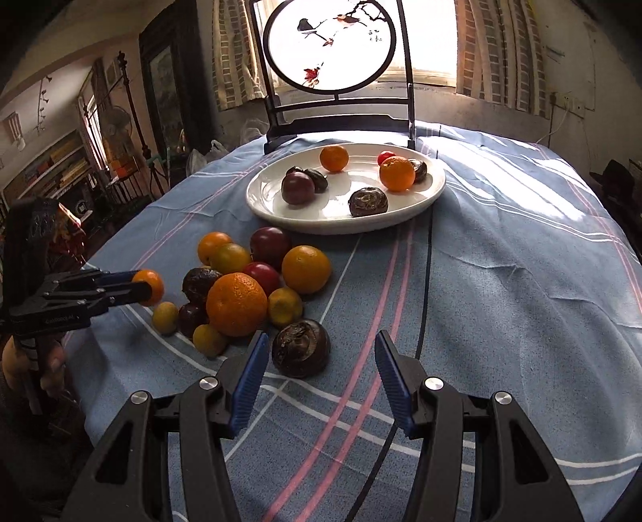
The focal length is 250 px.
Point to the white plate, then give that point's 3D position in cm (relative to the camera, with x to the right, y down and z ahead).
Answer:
[435,189], at (12.6, -9.4, 24.4)

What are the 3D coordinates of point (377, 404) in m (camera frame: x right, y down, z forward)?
(0.032, 0.076, 0.126)

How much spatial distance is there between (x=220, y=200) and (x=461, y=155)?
1.540 feet

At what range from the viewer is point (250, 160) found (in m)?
0.523

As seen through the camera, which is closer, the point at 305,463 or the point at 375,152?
the point at 305,463

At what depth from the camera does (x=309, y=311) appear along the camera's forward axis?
18.5cm

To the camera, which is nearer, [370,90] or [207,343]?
[207,343]

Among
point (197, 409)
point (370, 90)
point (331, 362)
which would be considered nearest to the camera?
point (197, 409)

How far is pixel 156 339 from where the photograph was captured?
7.17 inches

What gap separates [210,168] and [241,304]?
47.8 cm

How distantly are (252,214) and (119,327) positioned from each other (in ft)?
0.720

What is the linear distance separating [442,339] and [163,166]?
210.8cm

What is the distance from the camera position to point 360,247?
236 mm

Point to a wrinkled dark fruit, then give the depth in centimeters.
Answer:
(301,347), 14.2 centimeters

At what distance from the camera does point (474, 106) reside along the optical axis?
2.561 ft

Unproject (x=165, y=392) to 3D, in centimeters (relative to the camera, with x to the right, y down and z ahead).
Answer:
(-11.6, 8.9, 14.1)

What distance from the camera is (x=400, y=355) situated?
0.095 m

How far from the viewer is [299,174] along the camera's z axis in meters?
0.283

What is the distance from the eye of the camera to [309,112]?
116.3 centimetres
